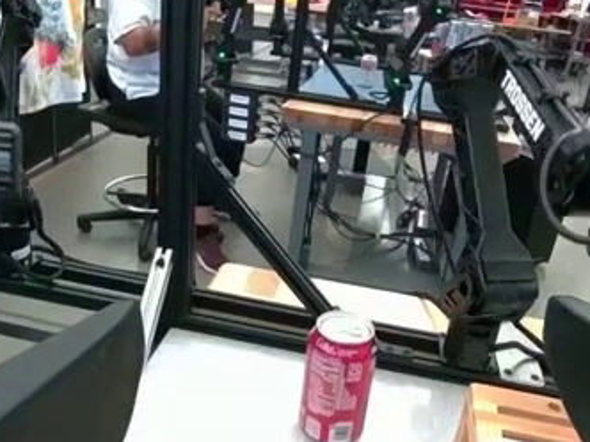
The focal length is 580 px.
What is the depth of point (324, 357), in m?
0.522
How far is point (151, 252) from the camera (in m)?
2.655
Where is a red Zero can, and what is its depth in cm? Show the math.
Location: (343, 336)
Edges: (306, 375), (370, 381)
Size in pixels = √((370 - 306)² + (381 - 375)²) = 64 px
Physical size ≈ 5.9 cm
Distance from the camera = focal length × physical size / size in pixels = 580 × 5.9 / 64 = 53.5 cm
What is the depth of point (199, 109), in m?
0.627
